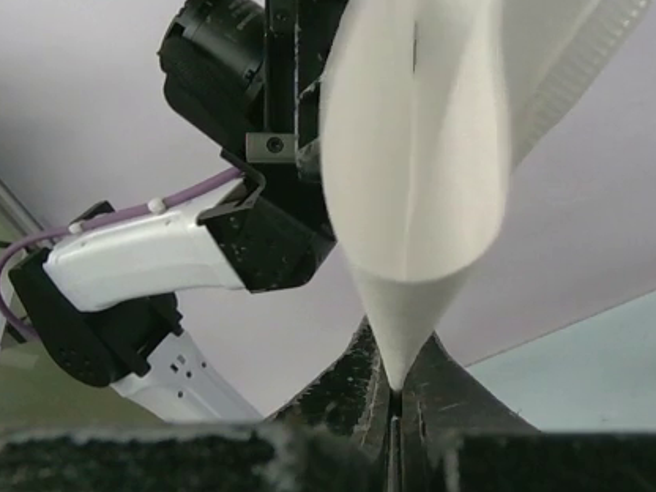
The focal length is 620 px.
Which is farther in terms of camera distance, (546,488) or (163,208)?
(163,208)

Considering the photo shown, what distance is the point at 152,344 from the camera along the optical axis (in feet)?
1.766

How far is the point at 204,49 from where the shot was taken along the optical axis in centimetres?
30.4

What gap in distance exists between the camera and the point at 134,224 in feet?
1.394

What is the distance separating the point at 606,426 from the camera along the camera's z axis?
634 mm

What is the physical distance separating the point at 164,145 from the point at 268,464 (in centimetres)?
76.0

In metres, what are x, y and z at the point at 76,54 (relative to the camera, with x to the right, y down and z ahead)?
(-0.276, -0.212, 0.716)

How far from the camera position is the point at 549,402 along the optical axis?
2.308 ft

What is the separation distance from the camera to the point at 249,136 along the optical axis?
305 millimetres

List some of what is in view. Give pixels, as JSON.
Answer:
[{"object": "coffee filter", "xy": [443, 100]}]

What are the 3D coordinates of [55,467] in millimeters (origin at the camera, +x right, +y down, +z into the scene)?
(-15, 12, 35)

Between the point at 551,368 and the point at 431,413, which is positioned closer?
the point at 431,413

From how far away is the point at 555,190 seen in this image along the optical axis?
756 mm

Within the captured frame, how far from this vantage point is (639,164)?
0.730 metres

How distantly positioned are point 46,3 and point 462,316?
627mm

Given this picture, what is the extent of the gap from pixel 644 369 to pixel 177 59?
1.991 feet

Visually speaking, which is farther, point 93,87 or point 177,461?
point 93,87

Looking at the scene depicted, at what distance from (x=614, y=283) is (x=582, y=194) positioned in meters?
0.146
